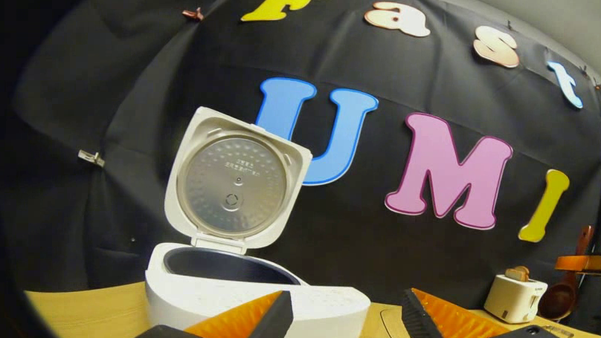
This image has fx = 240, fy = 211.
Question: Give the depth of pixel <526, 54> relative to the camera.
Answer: About 49.7cm

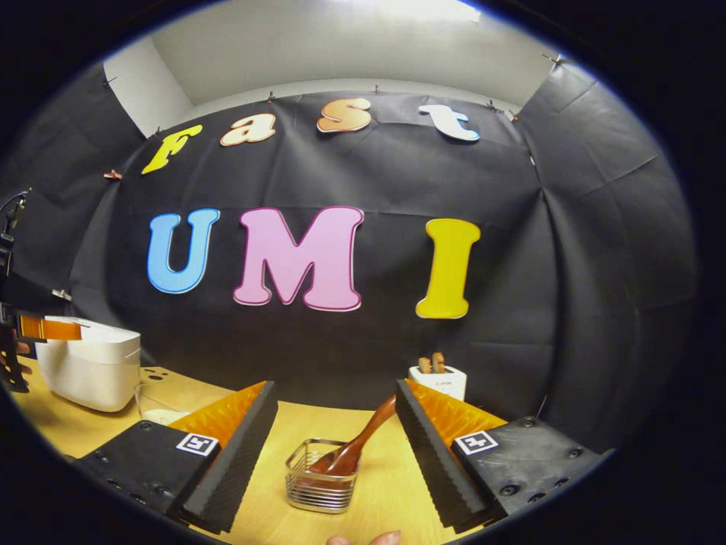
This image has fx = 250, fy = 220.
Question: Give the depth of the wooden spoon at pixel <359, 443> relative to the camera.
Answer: About 20.3cm

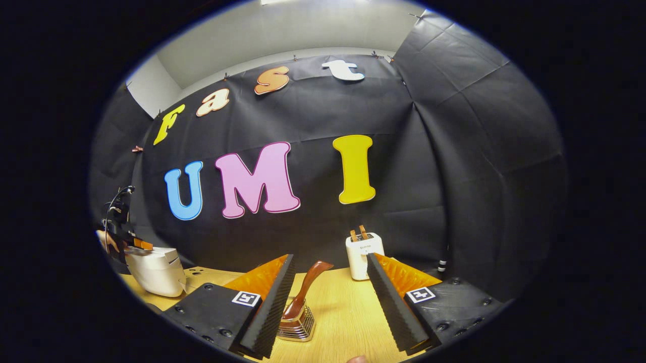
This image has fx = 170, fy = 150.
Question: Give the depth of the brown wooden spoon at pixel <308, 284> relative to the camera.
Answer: About 23.1cm

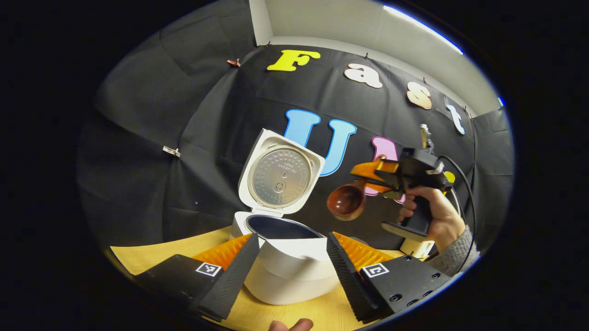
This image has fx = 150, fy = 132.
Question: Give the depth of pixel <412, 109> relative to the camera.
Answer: About 56.9cm

